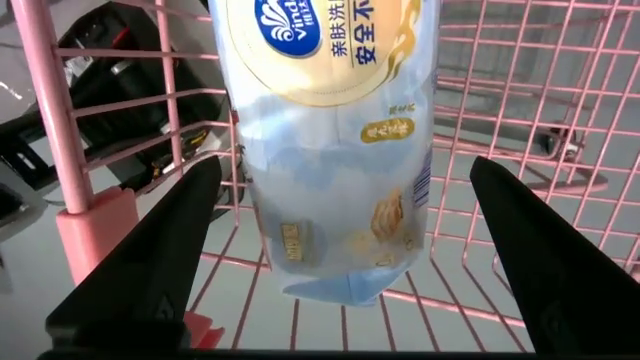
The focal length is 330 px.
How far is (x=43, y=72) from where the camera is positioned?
0.363ft

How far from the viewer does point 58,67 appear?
0.113 m

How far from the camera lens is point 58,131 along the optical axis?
117 millimetres

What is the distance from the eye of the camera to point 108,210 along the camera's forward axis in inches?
5.42
